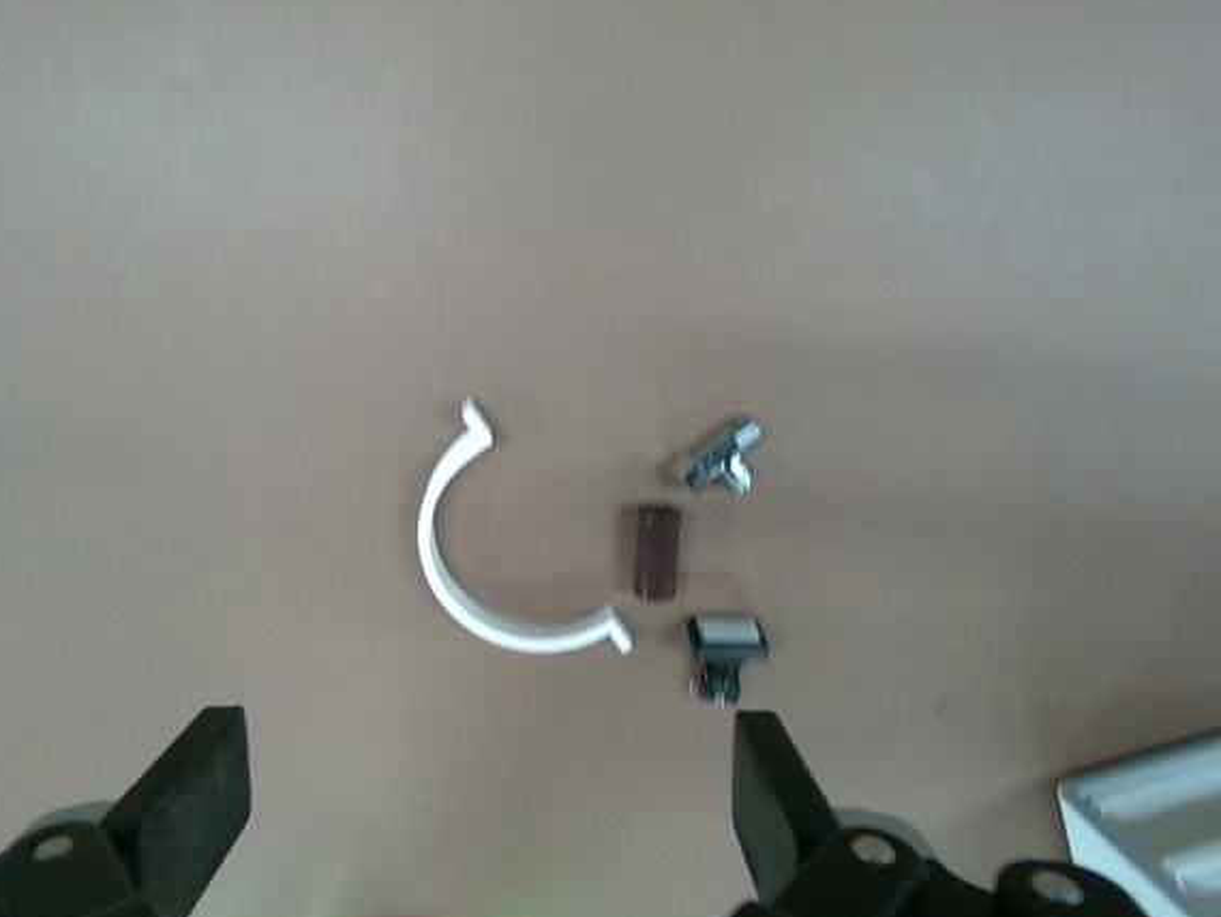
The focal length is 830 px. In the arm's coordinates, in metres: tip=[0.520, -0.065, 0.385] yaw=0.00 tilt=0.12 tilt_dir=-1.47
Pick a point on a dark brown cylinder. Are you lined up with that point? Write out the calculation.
Dark brown cylinder: at (656, 519)
Going straight down, the gripper lands at: (518, 414)
Offset right in the image: about 0.088 m
Offset up in the image: about -0.068 m
Image right, in the arm's axes = (cos(yaw), sin(yaw)) = (cos(0.00), sin(0.00)) = (1.000, 0.000)
Image up, in the arm's axes = (-sin(yaw), cos(yaw)) = (0.000, 1.000)
Move = offset right * image right + offset up * image up = 0.088 * (1.000, 0.000) + (-0.068) * (0.000, 1.000) = (0.088, -0.068) m
New position = tip + move = (0.520, -0.065) + (0.088, -0.068) = (0.608, -0.133) m
Distance to move = sqrt(0.088^2 + (-0.068)^2) = 0.111 m
Lined up (within 0.02 m)? 0.111 >= 0.02, so no
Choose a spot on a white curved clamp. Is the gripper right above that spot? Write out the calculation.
White curved clamp: at (504, 633)
Going straight down, the gripper lands at: (518, 414)
Offset right in the image: about -0.013 m
Offset up in the image: about -0.149 m
Image right, in the arm's axes = (cos(yaw), sin(yaw)) = (cos(0.00), sin(0.00)) = (1.000, 0.000)
Image up, in the arm's axes = (-sin(yaw), cos(yaw)) = (0.000, 1.000)
Move = offset right * image right + offset up * image up = -0.013 * (1.000, 0.000) + (-0.149) * (0.000, 1.000) = (-0.013, -0.149) m
New position = tip + move = (0.520, -0.065) + (-0.013, -0.149) = (0.507, -0.214) m
Distance to move = sqrt((-0.013)^2 + (-0.149)^2) = 0.150 m
Lined up (within 0.02 m)? 0.150 >= 0.02, so no
